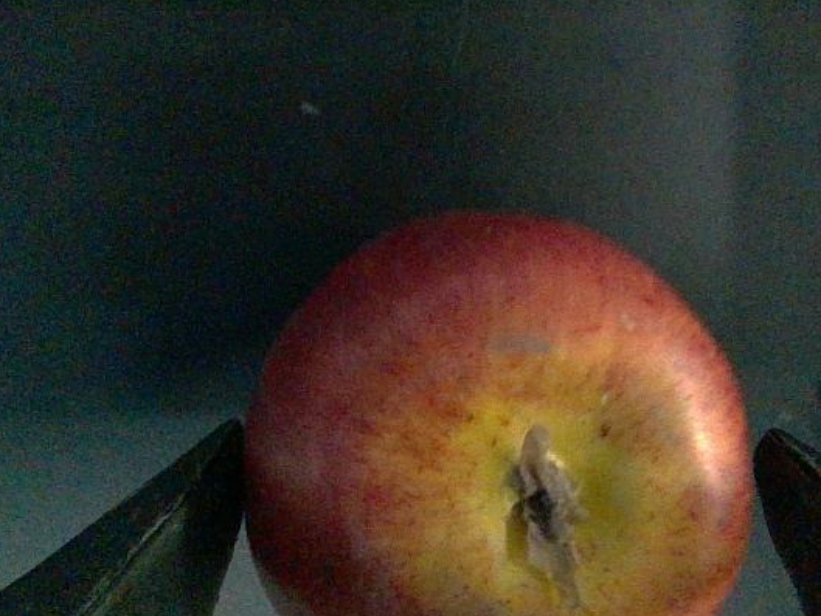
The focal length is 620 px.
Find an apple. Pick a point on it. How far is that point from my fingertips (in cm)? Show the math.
Where the fingertips would meet: at (498, 447), depth ≈ 10.0 cm
Apple: at (497, 458), depth ≈ 7.2 cm
Ahead = object depth − fingertip depth = 7.2 − 10.0 = -2.8 cm
Right of the fingertips ≈ -0.2 cm
Down from the fingertips ≈ -0.5 cm
Total distance = √(ahead² + right² + down²) = √((-2.8)² + (-0.2)² + (-0.5)²) = 2.9 cm
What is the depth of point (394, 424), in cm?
7.2
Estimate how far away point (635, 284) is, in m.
0.080
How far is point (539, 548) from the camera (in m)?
0.072
